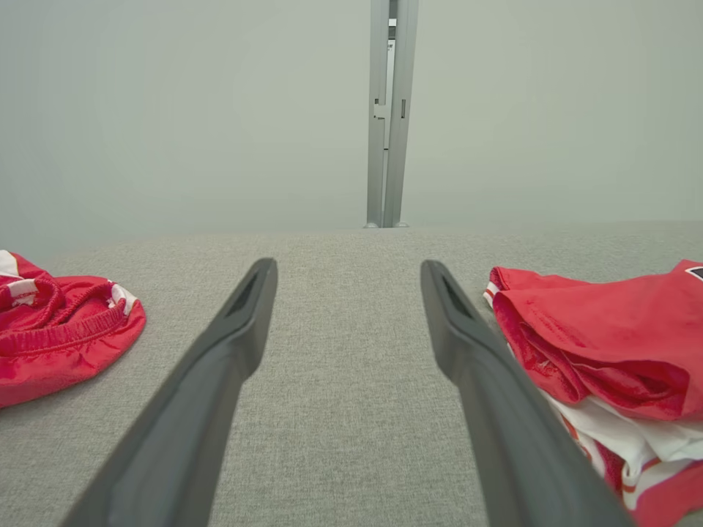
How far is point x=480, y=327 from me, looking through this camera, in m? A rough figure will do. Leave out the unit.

0.09

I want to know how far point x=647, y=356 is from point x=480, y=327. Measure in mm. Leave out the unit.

183

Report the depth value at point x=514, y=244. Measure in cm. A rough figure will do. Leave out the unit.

45

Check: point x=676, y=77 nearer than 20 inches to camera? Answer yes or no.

no

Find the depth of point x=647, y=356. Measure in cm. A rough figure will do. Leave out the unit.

21

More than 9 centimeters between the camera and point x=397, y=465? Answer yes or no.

yes

